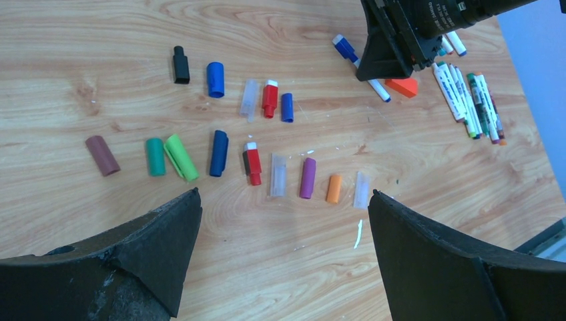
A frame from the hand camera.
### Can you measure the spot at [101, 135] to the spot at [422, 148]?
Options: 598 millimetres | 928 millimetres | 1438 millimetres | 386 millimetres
386 millimetres

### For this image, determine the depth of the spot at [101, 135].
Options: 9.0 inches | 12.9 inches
9.0 inches

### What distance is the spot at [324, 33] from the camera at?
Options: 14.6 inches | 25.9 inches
14.6 inches

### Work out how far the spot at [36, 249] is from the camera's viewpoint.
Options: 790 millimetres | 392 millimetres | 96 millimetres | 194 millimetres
194 millimetres

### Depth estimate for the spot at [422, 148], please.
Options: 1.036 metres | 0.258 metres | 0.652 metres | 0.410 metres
0.410 metres

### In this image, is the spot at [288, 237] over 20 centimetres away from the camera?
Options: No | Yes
Yes

